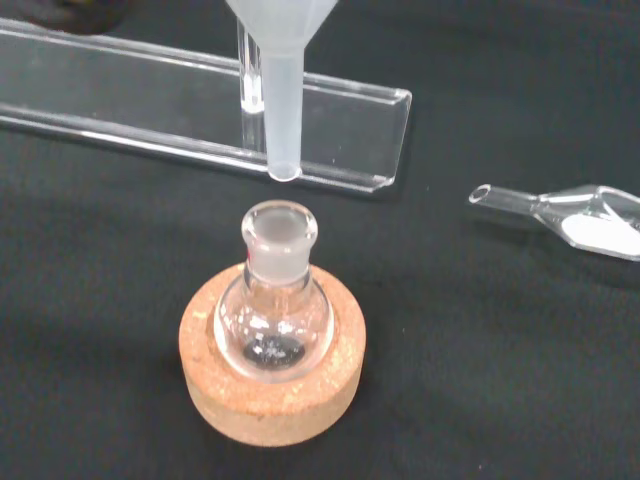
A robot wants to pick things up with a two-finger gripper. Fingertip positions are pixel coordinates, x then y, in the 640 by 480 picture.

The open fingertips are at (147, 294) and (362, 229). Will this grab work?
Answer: Yes

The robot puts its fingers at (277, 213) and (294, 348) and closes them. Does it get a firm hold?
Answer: Yes

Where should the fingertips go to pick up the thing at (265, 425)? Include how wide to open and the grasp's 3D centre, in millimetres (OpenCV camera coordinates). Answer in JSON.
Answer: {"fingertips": [[191, 257], [369, 281]], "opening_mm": 70, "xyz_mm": [-16, 11, 238]}

